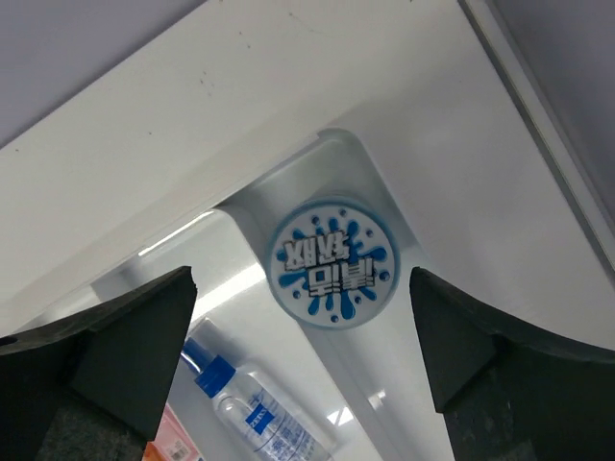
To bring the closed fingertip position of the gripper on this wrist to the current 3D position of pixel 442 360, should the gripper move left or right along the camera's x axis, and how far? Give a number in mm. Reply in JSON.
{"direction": "right", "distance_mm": 43}

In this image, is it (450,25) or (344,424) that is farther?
(344,424)

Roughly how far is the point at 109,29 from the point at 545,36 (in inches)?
10.15

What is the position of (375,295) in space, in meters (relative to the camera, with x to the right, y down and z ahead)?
(0.028, 0.032, 0.179)

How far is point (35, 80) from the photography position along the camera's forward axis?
0.22m

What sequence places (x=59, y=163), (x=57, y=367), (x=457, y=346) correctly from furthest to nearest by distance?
(x=59, y=163) → (x=457, y=346) → (x=57, y=367)

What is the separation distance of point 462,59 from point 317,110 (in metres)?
0.09

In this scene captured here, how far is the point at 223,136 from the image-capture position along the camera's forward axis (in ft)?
0.81

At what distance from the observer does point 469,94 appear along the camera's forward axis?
231 millimetres

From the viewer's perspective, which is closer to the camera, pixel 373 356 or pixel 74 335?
pixel 74 335

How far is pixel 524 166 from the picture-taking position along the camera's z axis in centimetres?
23.4

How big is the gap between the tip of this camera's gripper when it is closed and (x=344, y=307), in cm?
4.1

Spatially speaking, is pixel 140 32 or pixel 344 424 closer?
pixel 140 32

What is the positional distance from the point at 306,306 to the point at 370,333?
8.8cm

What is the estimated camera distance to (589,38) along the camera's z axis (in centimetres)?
19.9

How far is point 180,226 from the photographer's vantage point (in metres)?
0.24

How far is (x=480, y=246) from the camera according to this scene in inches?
9.51

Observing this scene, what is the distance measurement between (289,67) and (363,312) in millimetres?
158

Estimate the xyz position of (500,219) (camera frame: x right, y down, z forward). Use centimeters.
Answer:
(11.7, -0.5, 23.9)

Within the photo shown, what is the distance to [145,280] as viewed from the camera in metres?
0.26

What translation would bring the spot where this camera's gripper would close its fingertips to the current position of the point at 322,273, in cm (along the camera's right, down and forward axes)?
(0.9, 0.2, 3.0)

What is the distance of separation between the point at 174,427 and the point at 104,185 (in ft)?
0.57

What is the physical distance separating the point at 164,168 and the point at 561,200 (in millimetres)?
258

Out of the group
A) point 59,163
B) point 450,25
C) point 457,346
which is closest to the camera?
point 457,346

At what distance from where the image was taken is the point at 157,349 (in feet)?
0.37

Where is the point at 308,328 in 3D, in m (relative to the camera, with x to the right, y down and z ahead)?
(-0.005, 0.068, 0.254)

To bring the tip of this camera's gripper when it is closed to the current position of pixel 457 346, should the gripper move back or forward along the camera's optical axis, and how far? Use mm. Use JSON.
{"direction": "back", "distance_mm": 51}
